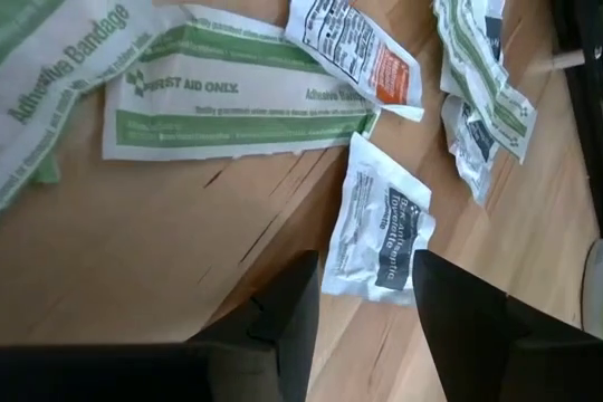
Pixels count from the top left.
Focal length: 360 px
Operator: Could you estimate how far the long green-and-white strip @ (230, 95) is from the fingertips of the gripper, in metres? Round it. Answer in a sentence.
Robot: The Euclidean distance from the gripper fingertips to the long green-and-white strip @ (230, 95) is 0.06 metres.
